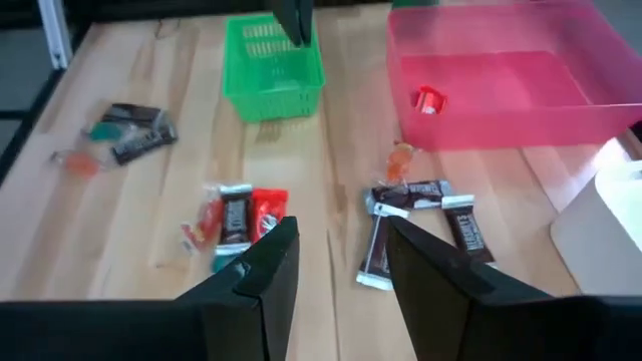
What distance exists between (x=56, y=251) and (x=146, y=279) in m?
0.103

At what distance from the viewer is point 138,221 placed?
1.091 ft

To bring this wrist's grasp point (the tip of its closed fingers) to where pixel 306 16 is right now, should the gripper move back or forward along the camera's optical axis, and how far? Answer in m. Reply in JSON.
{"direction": "forward", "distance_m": 0.101}

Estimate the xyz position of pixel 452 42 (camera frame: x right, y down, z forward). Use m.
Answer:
(0.185, -0.187, 0.446)

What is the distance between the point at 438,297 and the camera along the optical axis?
7.2 centimetres

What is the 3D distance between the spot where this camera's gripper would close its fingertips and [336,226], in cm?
21.4

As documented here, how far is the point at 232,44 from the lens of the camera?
16.37 inches

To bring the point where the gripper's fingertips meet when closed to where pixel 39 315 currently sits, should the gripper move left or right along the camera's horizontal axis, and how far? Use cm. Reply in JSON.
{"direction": "left", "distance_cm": 3.9}

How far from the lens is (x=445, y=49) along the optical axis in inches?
17.84

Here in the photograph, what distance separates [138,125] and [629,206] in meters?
0.532

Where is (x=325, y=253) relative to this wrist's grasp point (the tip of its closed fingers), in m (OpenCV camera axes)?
(-0.004, 0.052, 0.198)

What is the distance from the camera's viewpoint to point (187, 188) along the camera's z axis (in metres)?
0.352

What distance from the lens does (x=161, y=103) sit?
0.426 m

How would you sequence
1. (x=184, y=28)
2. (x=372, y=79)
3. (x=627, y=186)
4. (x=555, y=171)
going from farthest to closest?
(x=184, y=28)
(x=372, y=79)
(x=555, y=171)
(x=627, y=186)

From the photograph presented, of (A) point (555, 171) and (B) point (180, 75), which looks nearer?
(A) point (555, 171)

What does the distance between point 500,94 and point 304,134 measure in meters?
0.253

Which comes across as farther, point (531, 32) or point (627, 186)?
point (531, 32)

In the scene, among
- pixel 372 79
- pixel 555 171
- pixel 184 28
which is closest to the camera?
pixel 555 171

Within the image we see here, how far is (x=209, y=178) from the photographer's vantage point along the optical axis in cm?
35.8

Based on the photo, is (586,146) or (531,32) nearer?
(586,146)

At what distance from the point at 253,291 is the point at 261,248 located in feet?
0.065

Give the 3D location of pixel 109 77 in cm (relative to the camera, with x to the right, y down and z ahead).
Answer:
(-29.8, -14.3, 46.0)

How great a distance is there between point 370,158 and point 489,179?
0.126 meters

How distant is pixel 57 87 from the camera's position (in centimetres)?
45.1

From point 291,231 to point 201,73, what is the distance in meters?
0.429

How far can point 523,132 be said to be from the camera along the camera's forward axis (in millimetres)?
339

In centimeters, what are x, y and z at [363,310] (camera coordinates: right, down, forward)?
(3.8, 11.3, 27.7)
